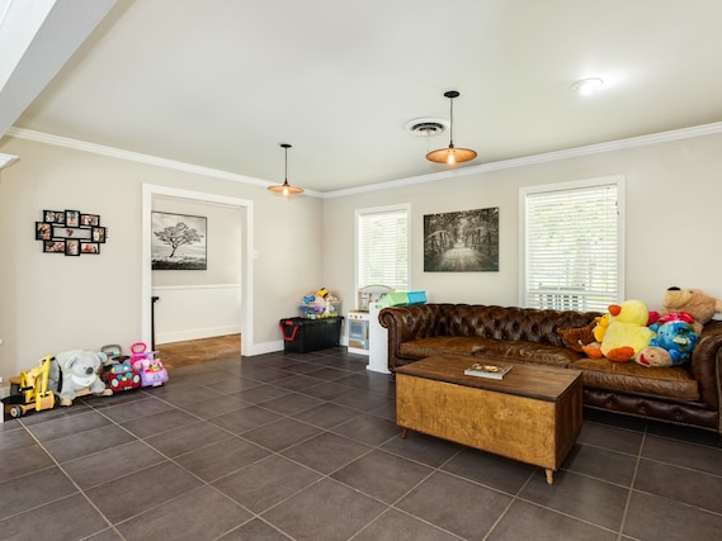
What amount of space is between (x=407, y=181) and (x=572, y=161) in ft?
7.31

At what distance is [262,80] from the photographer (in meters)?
2.93

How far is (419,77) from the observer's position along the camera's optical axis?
9.29ft

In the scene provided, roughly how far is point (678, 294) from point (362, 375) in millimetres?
3291

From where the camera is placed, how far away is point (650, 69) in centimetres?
264

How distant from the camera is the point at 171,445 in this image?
298 cm

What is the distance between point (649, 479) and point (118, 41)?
412 centimetres

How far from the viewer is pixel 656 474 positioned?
240 cm

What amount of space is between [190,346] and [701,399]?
6717mm

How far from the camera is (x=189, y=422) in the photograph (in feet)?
11.2

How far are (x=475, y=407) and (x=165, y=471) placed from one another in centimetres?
201

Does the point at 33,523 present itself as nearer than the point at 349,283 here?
Yes

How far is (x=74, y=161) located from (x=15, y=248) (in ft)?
3.44

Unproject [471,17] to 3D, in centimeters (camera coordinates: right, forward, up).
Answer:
(60, 215, 137)

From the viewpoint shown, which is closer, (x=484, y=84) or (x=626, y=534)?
(x=626, y=534)

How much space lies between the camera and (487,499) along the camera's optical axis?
7.15 ft

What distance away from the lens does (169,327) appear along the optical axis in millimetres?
7227

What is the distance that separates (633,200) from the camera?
4017 millimetres

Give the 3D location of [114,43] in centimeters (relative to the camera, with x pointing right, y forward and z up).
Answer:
(-148, 248, 137)

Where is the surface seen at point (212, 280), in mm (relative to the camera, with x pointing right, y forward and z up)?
(-2834, 7822, -193)

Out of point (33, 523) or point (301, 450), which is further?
point (301, 450)

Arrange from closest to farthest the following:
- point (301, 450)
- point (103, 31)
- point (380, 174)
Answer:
point (103, 31)
point (301, 450)
point (380, 174)

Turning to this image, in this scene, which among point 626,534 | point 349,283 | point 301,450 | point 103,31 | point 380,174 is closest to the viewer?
point 626,534
